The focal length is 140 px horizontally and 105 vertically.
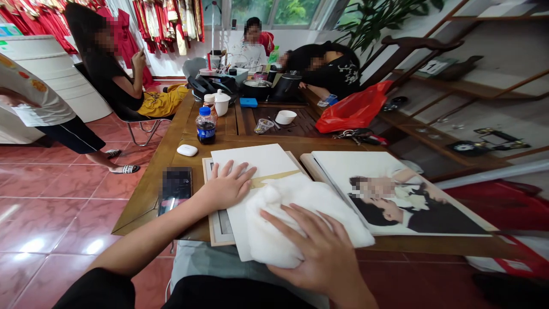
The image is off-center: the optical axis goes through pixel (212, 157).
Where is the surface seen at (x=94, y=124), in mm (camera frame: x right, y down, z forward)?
(-1785, -674, 2082)

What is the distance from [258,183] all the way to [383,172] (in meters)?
0.338

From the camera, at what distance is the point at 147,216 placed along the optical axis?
0.300 meters

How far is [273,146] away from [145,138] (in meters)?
1.710

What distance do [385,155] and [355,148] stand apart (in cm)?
10.3

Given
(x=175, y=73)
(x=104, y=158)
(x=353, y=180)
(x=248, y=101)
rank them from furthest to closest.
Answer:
(x=175, y=73)
(x=104, y=158)
(x=248, y=101)
(x=353, y=180)

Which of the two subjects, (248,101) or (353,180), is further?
(248,101)

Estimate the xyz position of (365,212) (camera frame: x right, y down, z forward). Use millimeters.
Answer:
(311, 148, 277)

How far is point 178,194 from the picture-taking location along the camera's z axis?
12.81 inches

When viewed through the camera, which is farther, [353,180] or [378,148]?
[378,148]

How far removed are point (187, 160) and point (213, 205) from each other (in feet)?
0.727

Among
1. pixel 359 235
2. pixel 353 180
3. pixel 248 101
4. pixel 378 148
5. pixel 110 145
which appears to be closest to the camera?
pixel 359 235

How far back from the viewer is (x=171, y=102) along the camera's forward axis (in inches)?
42.44

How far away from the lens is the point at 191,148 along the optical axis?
1.416 ft

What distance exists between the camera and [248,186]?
0.294m

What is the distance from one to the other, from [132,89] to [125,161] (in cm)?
83.5

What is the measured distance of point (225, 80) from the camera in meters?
0.732

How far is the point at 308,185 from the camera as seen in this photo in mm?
288

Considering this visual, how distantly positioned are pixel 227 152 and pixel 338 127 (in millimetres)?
550

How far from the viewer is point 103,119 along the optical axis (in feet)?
7.031

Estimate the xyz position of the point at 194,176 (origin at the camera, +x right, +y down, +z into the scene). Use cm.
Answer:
(-5.0, 6.8, 38.4)

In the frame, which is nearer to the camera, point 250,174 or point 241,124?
point 250,174

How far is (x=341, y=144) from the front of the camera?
19.69 inches
